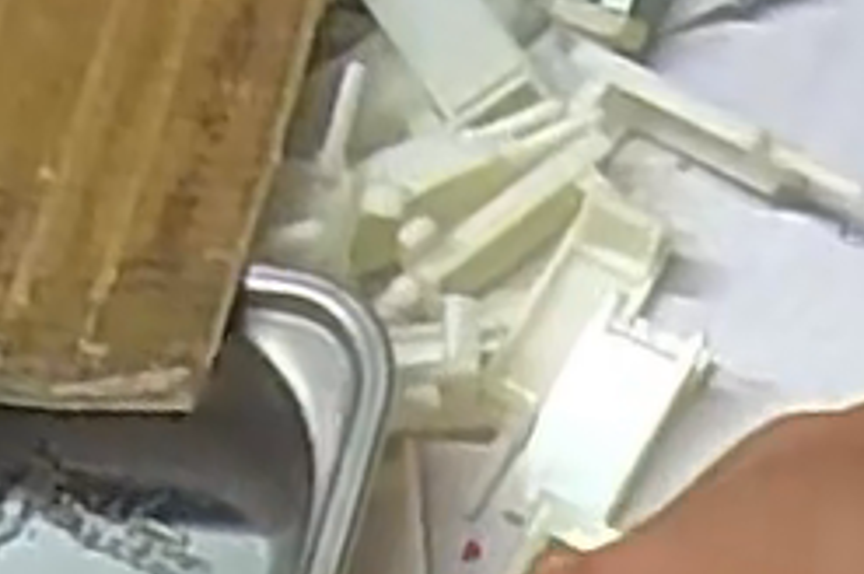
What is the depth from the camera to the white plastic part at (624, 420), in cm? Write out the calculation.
Edges: (667, 328), (534, 549)
Real span across the view ≈ 4.3 cm
Span in pixels = √((667 − 534)² + (549 − 328)²) = 258 px
Focal length ≈ 2060 px
Depth = focal length × real span ÷ span in pixels = 2060 × 4.3 ÷ 258 = 34.3 cm
